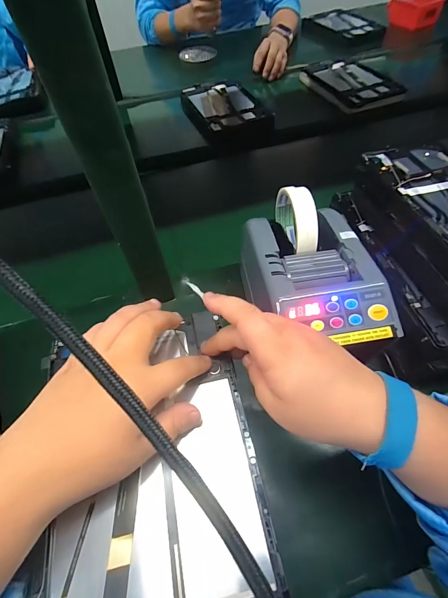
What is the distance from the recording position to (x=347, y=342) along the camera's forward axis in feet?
0.853

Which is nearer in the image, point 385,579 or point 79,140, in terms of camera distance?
point 79,140

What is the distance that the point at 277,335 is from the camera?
196 mm

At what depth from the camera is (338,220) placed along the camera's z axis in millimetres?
335

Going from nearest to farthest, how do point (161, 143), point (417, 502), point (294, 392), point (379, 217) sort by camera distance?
point (294, 392)
point (417, 502)
point (379, 217)
point (161, 143)

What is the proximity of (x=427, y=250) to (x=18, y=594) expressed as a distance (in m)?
0.418

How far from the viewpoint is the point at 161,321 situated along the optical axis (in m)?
0.225

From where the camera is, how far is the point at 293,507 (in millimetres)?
304

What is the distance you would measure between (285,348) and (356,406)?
53 mm

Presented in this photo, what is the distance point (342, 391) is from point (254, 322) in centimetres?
6.7

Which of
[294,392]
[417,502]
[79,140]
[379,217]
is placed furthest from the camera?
[379,217]

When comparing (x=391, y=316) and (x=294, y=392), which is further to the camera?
(x=391, y=316)

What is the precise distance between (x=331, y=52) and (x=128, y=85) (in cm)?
69.3

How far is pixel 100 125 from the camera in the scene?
0.233 metres

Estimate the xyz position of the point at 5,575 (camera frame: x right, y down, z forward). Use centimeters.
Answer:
(-11.2, 14.2, 15.8)

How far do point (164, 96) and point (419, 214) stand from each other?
0.770 metres

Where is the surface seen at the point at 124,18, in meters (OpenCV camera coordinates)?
(-0.409, -1.147, 1.255)

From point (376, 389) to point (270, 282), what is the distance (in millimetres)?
127

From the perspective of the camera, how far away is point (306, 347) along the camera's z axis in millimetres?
195

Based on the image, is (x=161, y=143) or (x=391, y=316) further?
(x=161, y=143)

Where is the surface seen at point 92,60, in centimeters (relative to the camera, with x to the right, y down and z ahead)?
(-8.7, -15.7, 20.2)

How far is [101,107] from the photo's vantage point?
0.737ft

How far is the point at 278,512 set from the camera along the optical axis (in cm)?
30.3
